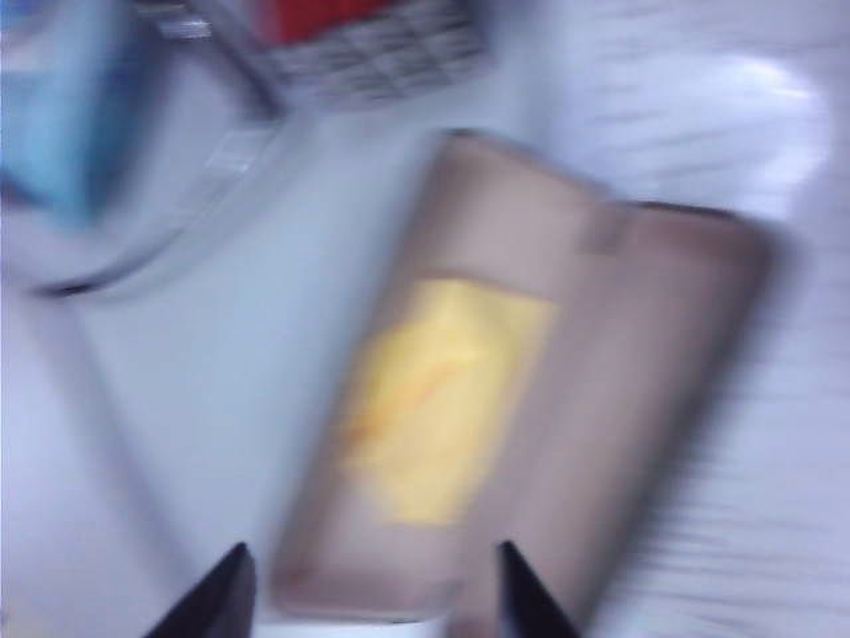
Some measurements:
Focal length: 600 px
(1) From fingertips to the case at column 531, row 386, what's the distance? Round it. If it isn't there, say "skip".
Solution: Estimated at 0.12 m.
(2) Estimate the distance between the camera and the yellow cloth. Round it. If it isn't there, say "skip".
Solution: Roughly 0.21 m.
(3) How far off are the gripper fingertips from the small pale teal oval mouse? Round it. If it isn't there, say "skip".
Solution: skip
